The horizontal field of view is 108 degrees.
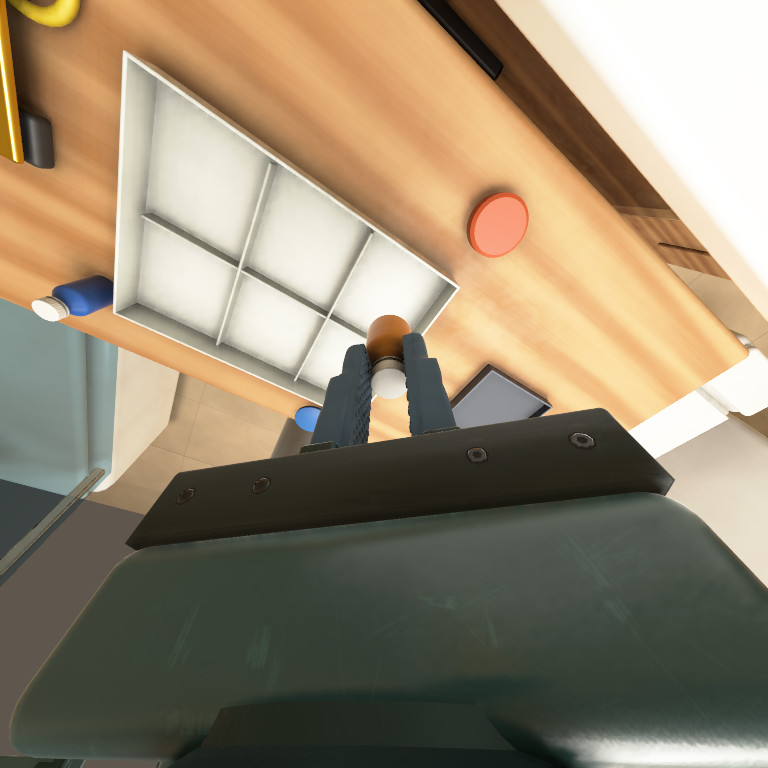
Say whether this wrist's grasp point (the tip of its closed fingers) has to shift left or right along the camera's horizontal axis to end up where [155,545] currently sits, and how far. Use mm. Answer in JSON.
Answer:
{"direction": "left", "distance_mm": 53}

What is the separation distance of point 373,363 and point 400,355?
1.6cm

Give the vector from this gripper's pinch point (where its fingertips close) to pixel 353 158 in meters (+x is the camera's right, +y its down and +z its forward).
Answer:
(-0.029, -0.185, 0.093)

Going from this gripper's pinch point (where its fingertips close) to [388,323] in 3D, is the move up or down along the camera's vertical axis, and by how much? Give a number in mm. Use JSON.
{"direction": "up", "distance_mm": 20}

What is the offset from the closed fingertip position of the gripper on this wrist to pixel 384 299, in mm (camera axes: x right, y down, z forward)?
(-1, -81, 163)

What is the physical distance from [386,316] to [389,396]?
0.06 m

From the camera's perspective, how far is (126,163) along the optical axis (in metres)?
0.22

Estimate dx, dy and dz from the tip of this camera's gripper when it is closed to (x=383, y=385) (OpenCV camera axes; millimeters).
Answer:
(-2, 17, -12)

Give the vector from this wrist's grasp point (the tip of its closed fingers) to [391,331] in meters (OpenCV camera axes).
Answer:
(0.003, -0.014, 0.004)

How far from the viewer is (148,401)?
3.611 feet

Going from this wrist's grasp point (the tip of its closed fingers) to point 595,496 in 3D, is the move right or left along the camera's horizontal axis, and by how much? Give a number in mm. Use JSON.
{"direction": "right", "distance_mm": 36}

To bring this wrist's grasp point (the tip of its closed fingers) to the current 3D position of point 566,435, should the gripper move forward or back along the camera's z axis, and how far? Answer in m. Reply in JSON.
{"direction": "back", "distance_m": 0.095}

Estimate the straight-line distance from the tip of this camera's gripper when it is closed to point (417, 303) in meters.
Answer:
0.19

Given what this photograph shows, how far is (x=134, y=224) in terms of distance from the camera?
0.858 feet

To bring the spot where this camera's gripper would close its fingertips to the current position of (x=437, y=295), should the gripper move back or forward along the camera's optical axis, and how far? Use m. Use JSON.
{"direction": "forward", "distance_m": 0.160}

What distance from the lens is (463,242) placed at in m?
0.28

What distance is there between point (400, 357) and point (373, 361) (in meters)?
0.01

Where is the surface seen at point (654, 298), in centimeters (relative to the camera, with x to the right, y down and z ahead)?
(31.2, -9.9, 31.5)

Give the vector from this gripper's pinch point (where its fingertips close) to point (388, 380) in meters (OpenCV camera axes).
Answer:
(0.001, 0.015, -0.014)

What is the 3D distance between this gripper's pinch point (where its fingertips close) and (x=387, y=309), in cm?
18.5
